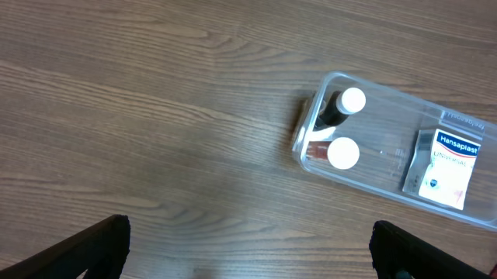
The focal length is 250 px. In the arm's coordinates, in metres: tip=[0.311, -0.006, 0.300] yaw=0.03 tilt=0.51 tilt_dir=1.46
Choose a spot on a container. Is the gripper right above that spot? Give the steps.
Container: at (384, 127)
Going straight down, the gripper lands at: (233, 169)
Error right in the picture ≈ 0.250 m
Error up in the picture ≈ 0.073 m
Picture right, in the arm's axes = (cos(yaw), sin(yaw)) = (cos(0.03), sin(0.03)) = (1.000, 0.030)
Picture up, in the arm's axes = (-sin(yaw), cos(yaw)) = (-0.030, 1.000)
Move = error right × picture right + error up × picture up = 0.250 × (1.000, 0.030) + 0.073 × (-0.030, 1.000) = (0.248, 0.080) m
New position = tip + move = (0.311, -0.006) + (0.248, 0.080) = (0.559, 0.074) m
Distance to move = √(0.248² + 0.080²) = 0.261 m
Lined up (within 0.02 m)? 0.261 ≥ 0.02, so no
